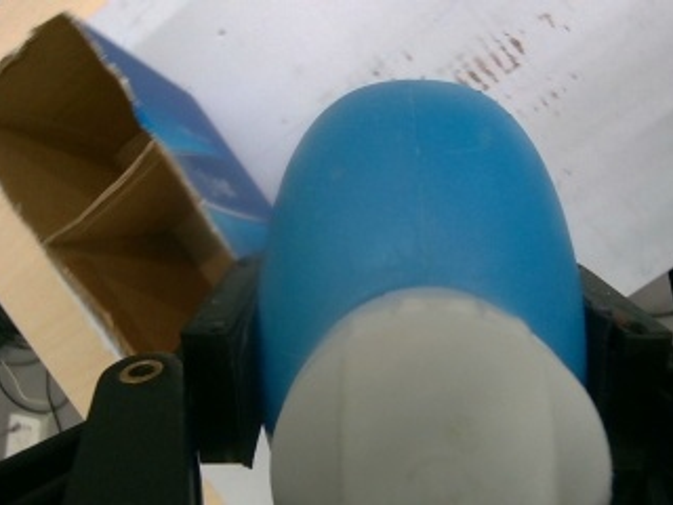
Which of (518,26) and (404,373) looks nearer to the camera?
(404,373)

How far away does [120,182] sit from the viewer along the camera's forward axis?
0.278 meters

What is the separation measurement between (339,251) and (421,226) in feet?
0.042

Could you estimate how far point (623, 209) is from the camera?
388 millimetres

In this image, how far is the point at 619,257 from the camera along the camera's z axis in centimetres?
39.1

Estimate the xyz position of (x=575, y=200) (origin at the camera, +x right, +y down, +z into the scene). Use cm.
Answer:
(21.2, -4.6, 39.3)

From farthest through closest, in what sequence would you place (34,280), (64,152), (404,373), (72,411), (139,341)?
(72,411) > (34,280) > (64,152) > (139,341) > (404,373)

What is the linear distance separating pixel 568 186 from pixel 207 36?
35.7cm

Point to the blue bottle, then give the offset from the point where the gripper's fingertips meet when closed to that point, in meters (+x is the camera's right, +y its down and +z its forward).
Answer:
(417, 209), offset (-0.003, -0.013, -0.044)

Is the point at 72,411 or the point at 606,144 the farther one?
the point at 72,411

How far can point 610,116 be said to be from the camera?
0.384 m

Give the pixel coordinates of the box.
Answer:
[89, 209]

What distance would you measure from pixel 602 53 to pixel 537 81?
59 millimetres

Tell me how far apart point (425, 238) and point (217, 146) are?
36.1cm

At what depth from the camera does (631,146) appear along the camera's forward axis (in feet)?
1.258

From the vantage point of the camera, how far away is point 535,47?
38.9cm

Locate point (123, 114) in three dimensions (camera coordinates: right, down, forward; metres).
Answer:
(-0.185, -0.120, 0.403)

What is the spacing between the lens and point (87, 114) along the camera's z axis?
14.65 inches

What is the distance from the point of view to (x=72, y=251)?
30.0cm
